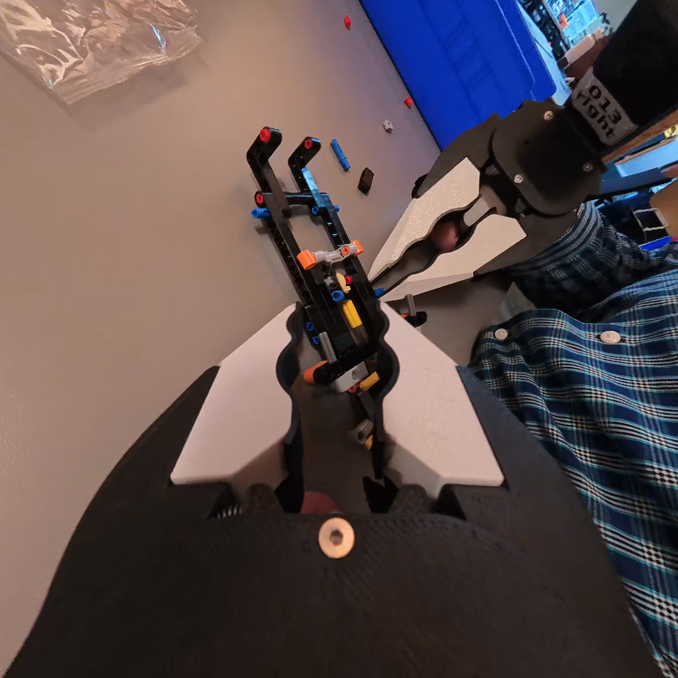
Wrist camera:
Looking through the camera, the spot at pixel (335,470) is about 15.5cm away.
From where the picture was taken, the spot at pixel (13,644) is about 8.0cm away.
The camera is separated from the spot at pixel (148,464) by 6.5cm.
Of the spot at pixel (396,219) and the spot at pixel (54,372), the one with the larger depth is the spot at pixel (396,219).
Going straight from the spot at pixel (662,27) to the spot at pixel (54,372) covers 25.1cm.
The spot at pixel (667,4) appears at a camera distance of 10.2cm.
In camera coordinates, the spot at pixel (662,27) has a depth of 10.7cm.
